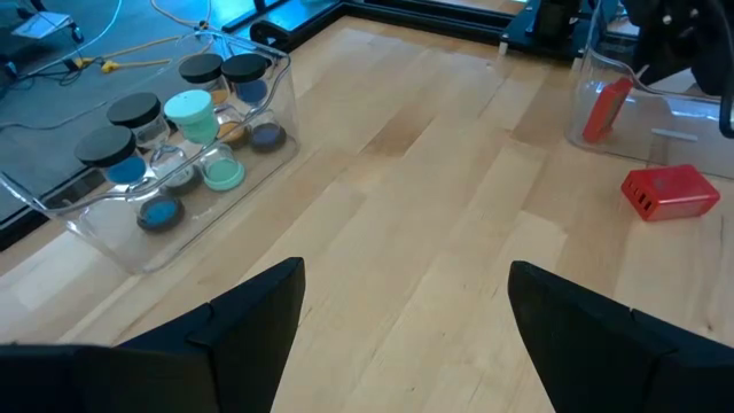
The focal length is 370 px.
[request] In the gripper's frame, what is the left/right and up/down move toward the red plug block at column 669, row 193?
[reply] Shift 25.9 cm to the right and 4.3 cm down.
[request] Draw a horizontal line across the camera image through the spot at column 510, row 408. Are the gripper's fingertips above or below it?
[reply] The gripper's fingertips appear above the spot at column 510, row 408 in the camera image.
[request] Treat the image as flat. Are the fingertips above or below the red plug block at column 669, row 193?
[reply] The fingertips appear below the red plug block at column 669, row 193 in the image.
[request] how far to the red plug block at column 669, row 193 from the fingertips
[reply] The gap is 34.3 cm.
